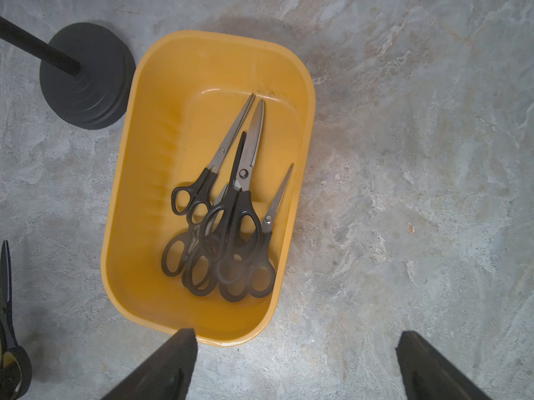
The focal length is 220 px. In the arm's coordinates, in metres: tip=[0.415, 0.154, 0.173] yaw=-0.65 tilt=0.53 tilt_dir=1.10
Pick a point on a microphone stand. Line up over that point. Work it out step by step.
Microphone stand: pixel (85, 79)
Spot straight below the gripper: (311, 268)
Offset right in the picture ≈ -0.262 m
Offset up in the picture ≈ 0.201 m
Picture right, in the arm's axes = (cos(yaw), sin(yaw)) = (cos(-0.65), sin(-0.65)) = (0.796, -0.605)
Picture up, in the arm's axes = (-sin(yaw), cos(yaw)) = (0.605, 0.796)
Move = offset right × picture right + offset up × picture up = -0.262 × (0.796, -0.605) + 0.201 × (0.605, 0.796) = (-0.087, 0.319) m
New position = tip + move = (0.415, 0.154) + (-0.087, 0.319) = (0.328, 0.473) m
Length of the move = √((-0.087)² + 0.319²) = 0.331 m
Lined up already (within 0.02 m)? 0.331 ≥ 0.02, so no
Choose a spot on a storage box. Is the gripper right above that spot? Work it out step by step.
Storage box: pixel (124, 193)
Spot straight below the gripper: (311, 268)
Offset right in the picture ≈ -0.176 m
Offset up in the picture ≈ 0.072 m
Picture right, in the arm's axes = (cos(yaw), sin(yaw)) = (cos(-0.65), sin(-0.65)) = (0.796, -0.605)
Picture up, in the arm's axes = (-sin(yaw), cos(yaw)) = (0.605, 0.796)
Move = offset right × picture right + offset up × picture up = -0.176 × (0.796, -0.605) + 0.072 × (0.605, 0.796) = (-0.097, 0.164) m
New position = tip + move = (0.415, 0.154) + (-0.097, 0.164) = (0.318, 0.318) m
Length of the move = √((-0.097)² + 0.164²) = 0.191 m
Lined up (within 0.02 m)? 0.191 ≥ 0.02, so no
